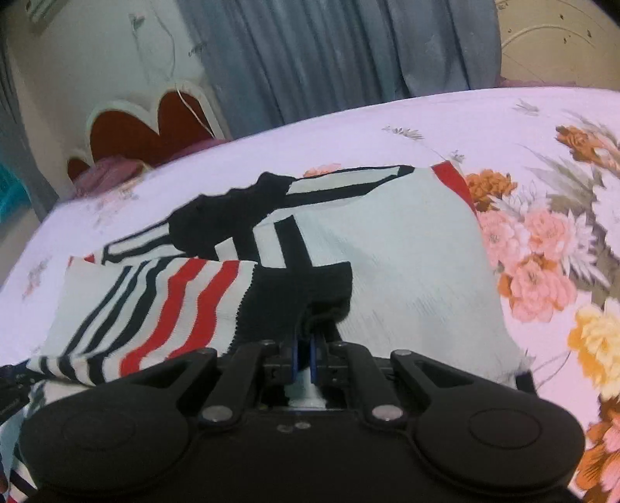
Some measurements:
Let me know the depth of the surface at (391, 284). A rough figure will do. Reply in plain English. In this image, the depth of the surface at (391, 284) is roughly 7 in.
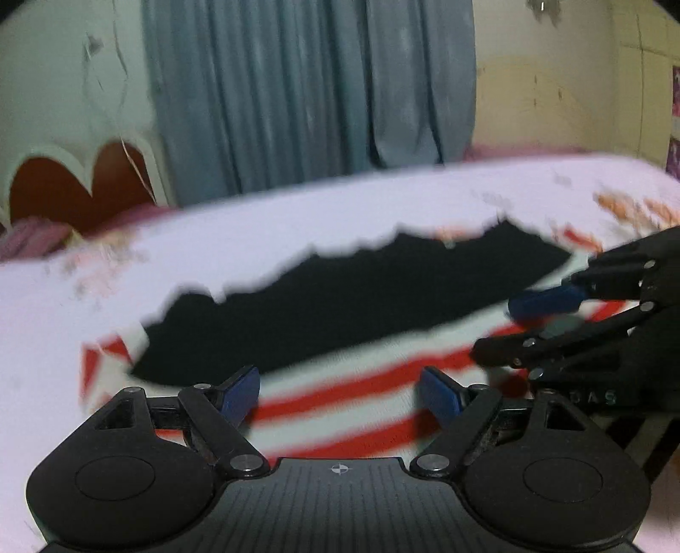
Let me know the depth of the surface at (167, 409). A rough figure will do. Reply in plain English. In this image, the depth of the surface at (167, 409) is roughly 3 in.
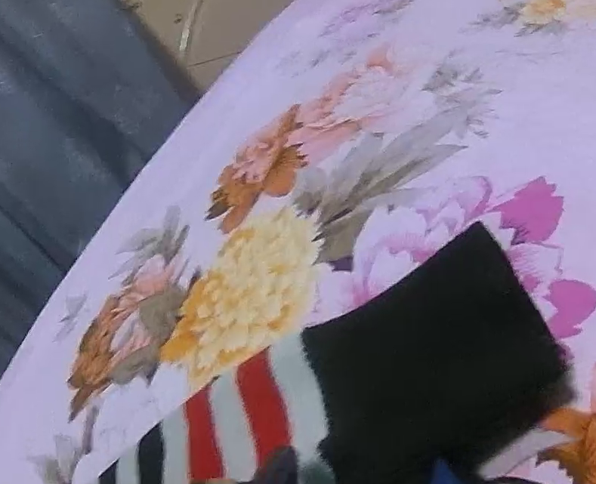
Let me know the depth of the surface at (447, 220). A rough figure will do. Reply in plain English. In this image, the depth of the surface at (447, 220) is roughly 8 in.
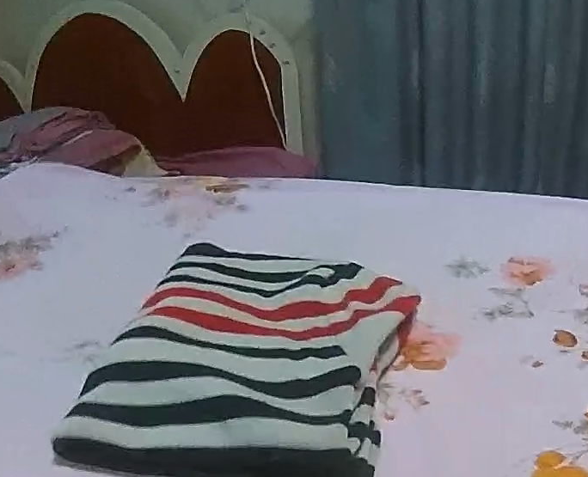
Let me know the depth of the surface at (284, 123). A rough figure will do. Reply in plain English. In this image, the depth of the surface at (284, 123) is roughly 78 in.
